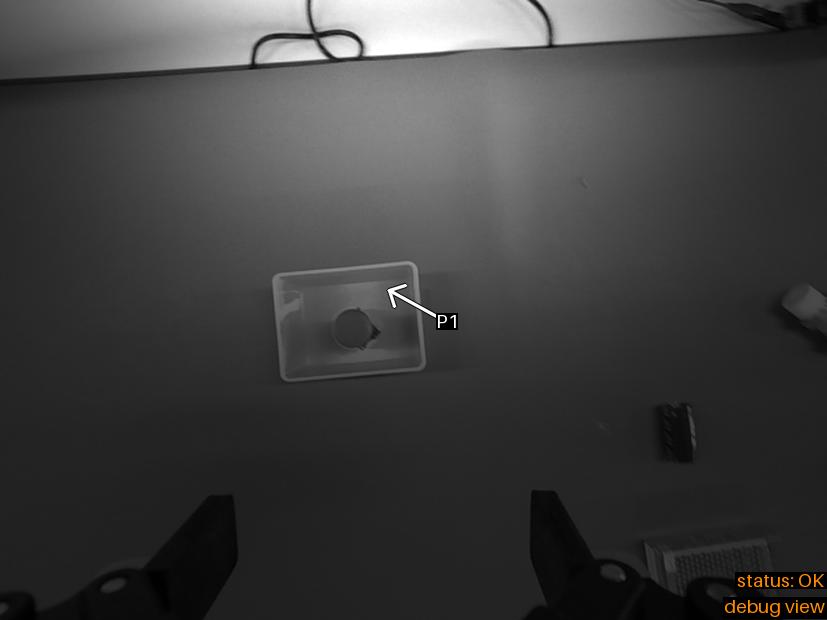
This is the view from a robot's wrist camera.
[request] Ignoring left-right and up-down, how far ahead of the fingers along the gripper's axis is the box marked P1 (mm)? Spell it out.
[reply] four hundred nine millimetres
